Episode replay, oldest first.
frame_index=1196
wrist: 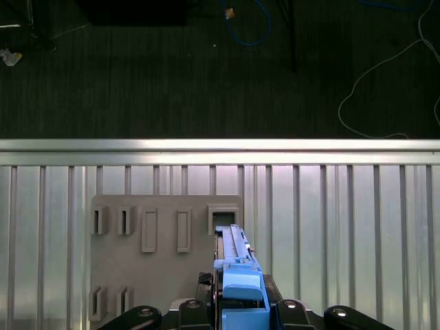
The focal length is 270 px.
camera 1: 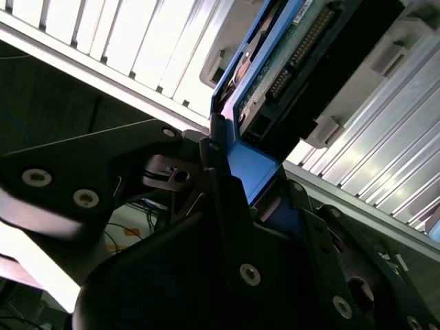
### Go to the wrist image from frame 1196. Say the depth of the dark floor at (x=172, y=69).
120.4 cm

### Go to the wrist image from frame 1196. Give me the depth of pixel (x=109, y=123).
118.7 cm

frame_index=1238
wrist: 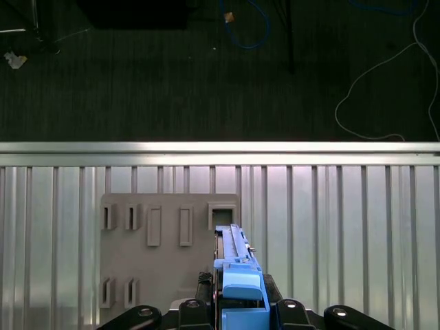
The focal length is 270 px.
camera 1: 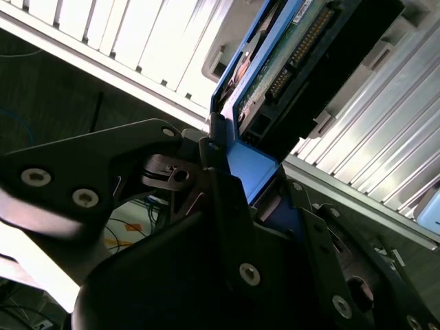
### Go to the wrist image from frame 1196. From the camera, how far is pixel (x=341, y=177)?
39.4 cm

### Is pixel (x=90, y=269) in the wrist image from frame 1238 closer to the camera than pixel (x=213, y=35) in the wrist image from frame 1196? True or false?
true

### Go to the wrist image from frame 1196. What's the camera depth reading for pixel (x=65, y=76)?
118.5 cm

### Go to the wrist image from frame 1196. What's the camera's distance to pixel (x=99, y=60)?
119.1 cm

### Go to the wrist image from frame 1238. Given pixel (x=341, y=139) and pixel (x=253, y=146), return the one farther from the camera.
pixel (x=341, y=139)

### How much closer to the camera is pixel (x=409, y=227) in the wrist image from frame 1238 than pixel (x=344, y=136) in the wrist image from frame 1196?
80.1 cm

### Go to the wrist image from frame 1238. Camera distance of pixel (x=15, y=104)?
120.7 cm

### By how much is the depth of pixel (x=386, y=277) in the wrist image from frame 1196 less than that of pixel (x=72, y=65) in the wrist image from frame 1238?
82.7 cm

